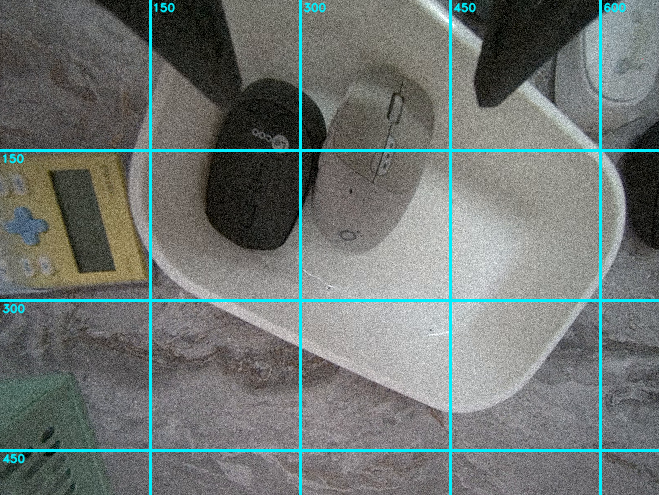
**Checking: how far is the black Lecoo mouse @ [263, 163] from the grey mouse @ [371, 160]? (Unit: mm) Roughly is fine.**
63 mm

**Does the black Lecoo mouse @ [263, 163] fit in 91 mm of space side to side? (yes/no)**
yes

